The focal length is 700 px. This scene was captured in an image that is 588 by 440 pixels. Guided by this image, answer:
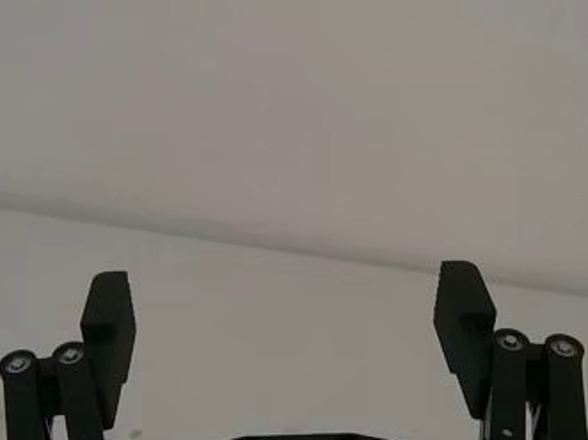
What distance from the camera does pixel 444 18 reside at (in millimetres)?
378

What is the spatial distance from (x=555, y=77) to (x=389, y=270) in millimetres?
139

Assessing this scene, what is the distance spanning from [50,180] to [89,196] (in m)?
0.03

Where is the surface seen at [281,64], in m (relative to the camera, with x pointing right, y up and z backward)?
(-0.008, 0.091, -0.407)

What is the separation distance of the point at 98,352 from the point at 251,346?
198 mm

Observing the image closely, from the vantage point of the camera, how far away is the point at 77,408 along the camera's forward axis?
13.3 centimetres

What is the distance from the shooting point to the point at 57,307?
1.174 feet

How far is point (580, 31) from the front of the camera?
0.37 meters

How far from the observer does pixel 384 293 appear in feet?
1.26

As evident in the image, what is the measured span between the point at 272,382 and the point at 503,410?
0.20 metres

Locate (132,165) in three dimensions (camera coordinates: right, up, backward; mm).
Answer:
(-107, 36, -458)

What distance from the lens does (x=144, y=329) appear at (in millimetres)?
347

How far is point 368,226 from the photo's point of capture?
1.475 feet

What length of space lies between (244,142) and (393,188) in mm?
97

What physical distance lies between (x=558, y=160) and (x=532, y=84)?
0.162ft

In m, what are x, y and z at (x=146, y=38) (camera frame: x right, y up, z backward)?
(-0.088, 0.109, -0.412)

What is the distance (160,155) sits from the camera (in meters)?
0.45

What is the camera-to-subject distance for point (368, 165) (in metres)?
0.43
